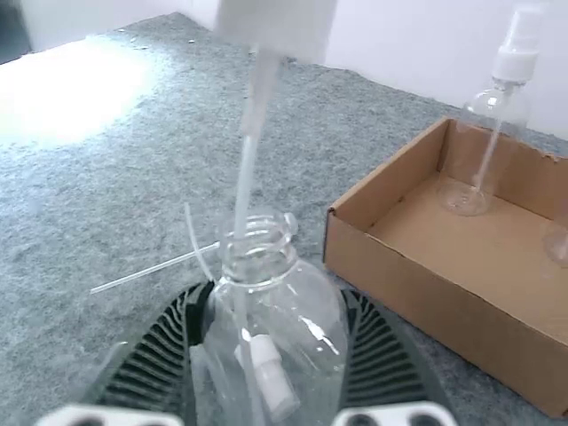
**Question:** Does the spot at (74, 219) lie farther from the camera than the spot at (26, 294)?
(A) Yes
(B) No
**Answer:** A

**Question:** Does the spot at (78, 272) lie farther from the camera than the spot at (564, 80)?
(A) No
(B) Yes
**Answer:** A

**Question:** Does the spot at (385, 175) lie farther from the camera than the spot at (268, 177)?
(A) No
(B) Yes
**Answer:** A

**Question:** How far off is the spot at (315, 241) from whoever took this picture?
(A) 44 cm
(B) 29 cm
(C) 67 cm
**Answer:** B

